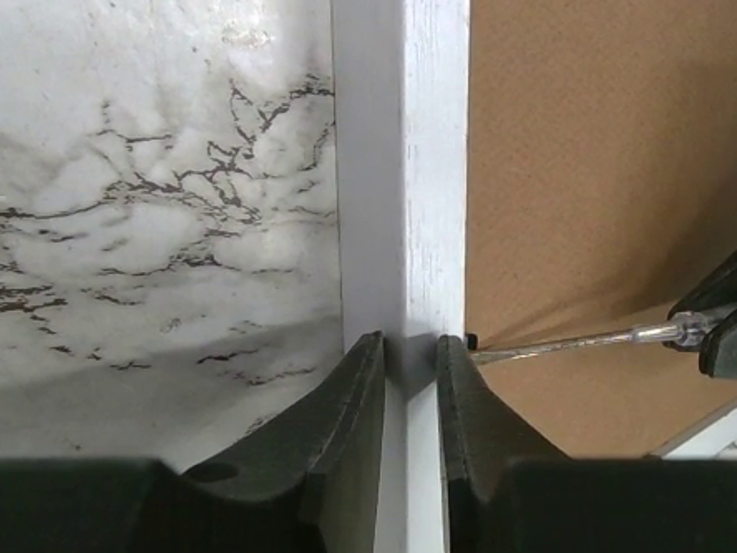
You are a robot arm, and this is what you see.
can u tell if the brown board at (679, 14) is left or right of gripper right
After a 20 centimeters push forward along its pointing axis, is the end effector still shy of the brown board? no
